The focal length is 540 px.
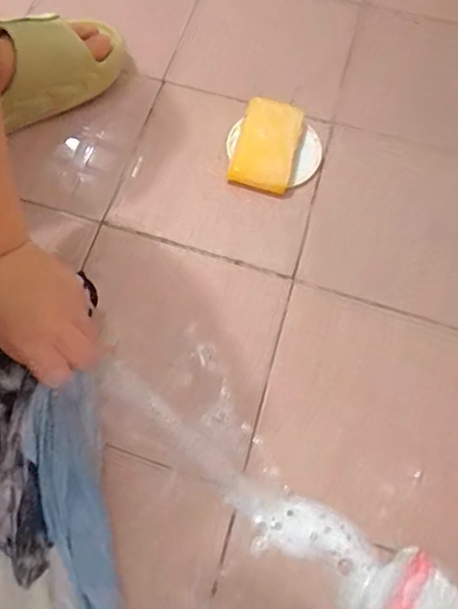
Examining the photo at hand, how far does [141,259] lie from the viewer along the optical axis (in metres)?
0.54

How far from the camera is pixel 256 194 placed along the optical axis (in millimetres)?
573

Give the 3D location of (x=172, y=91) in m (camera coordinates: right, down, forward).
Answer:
(-0.066, -0.250, 0.607)

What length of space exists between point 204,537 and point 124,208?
0.32m

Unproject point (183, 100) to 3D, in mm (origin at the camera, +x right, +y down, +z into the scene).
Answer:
(-53, -237, 602)

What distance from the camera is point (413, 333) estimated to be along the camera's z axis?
0.54 m

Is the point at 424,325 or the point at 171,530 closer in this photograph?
the point at 171,530

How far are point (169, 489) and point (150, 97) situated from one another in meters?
0.42

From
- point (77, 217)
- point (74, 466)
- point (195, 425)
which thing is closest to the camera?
point (74, 466)

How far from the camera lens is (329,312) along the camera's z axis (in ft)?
1.79

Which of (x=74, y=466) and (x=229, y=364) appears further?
(x=229, y=364)

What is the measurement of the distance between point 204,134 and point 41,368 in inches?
13.19

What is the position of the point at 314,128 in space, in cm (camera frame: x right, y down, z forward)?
(9.4, -20.1, 61.3)

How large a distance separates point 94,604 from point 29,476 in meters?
0.10

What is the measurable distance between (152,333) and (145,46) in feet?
1.36

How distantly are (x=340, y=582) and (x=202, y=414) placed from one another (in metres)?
0.16

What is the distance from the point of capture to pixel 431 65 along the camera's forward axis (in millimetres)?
667

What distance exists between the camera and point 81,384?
1.487 ft

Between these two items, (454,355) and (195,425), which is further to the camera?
(454,355)

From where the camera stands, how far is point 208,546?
1.520ft

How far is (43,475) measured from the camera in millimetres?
434

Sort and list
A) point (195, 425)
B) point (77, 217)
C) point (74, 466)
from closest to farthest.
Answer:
point (74, 466), point (195, 425), point (77, 217)

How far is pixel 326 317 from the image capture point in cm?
54.4
